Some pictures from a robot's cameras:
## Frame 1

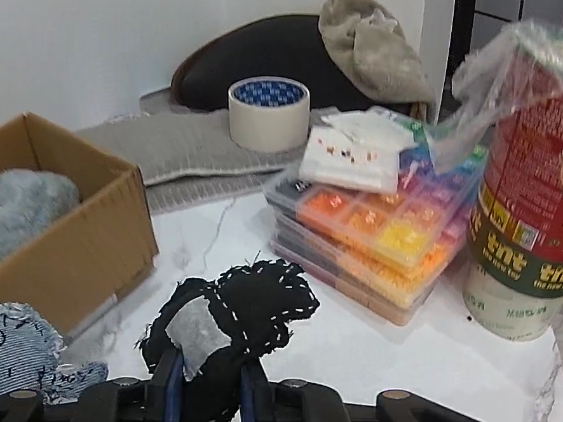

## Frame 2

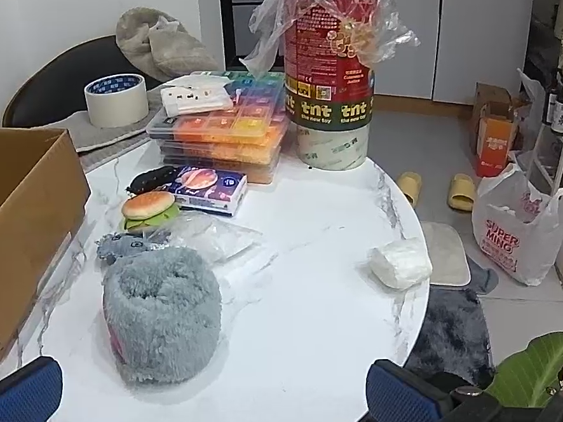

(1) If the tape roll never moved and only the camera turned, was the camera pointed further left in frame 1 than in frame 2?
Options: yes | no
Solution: yes
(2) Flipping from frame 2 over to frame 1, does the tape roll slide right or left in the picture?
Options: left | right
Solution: right
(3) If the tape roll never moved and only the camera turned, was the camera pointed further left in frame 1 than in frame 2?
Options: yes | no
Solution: yes
